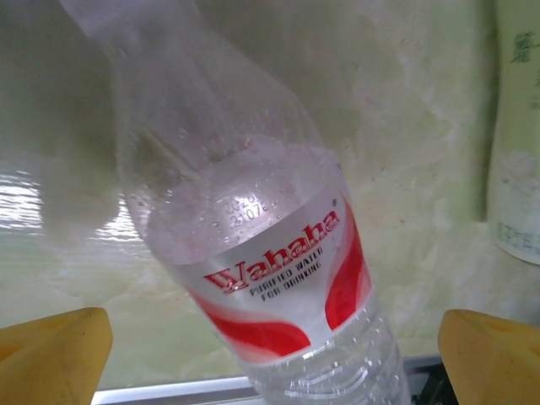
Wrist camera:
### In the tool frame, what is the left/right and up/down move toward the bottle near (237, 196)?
Left: 1.0 centimetres, up: 3.1 centimetres.

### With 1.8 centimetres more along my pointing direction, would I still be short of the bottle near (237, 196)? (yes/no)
No.

